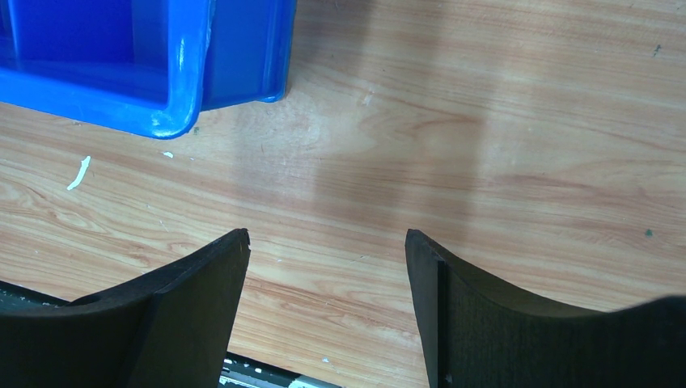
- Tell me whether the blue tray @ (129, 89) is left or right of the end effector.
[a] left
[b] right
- a
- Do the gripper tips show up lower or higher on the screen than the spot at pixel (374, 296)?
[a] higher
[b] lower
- a
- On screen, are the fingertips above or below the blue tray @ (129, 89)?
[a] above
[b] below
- b
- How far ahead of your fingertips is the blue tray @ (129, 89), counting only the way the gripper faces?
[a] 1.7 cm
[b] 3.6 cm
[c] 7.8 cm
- a
